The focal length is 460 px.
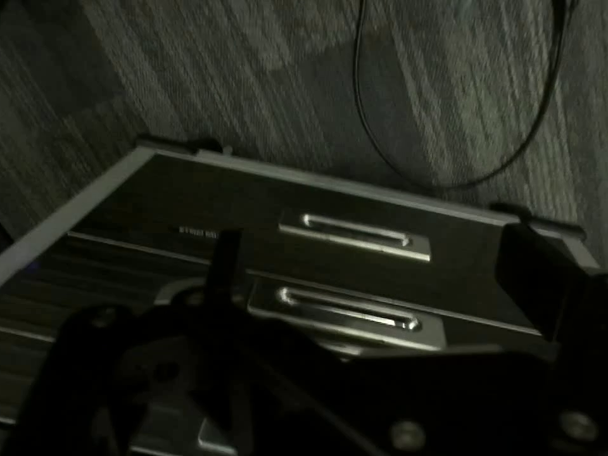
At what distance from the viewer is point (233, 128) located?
1.00 metres

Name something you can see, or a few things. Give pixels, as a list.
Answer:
- lowest drawer [355,235]

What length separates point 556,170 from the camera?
948mm

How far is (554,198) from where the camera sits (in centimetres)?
97.6

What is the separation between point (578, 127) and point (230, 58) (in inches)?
28.04

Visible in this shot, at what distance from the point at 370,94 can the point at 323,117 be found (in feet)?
0.35

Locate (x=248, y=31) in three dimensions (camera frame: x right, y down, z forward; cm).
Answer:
(-10.8, -38.5, 90.6)

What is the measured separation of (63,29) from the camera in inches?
37.82

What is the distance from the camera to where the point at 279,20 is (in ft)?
2.91

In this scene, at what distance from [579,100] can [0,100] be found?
122.5cm

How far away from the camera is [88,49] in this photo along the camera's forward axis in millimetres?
969

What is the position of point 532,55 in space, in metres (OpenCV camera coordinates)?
(0.426, -0.322, 0.846)

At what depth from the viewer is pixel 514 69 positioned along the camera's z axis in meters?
0.86

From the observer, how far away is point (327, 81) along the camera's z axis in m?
0.92

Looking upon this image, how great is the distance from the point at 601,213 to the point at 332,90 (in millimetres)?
634
